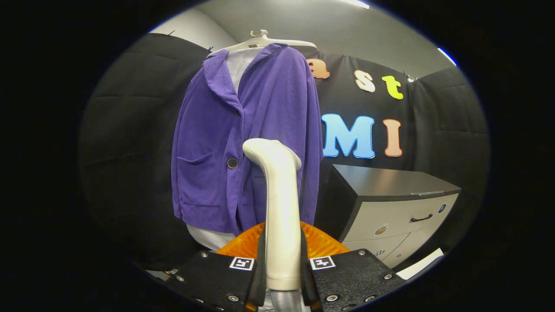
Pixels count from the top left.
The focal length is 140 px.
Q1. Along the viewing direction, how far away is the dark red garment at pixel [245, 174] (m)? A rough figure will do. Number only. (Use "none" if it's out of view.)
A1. none

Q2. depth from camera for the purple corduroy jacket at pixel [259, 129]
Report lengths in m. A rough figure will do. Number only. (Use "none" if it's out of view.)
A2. 0.26

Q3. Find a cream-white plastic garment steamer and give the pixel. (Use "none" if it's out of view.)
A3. [279, 207]

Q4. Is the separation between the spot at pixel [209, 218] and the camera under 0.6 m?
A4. Yes

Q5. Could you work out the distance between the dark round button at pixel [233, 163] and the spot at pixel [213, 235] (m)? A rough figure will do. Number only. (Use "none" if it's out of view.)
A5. 0.24

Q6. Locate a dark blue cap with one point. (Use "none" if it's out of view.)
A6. none

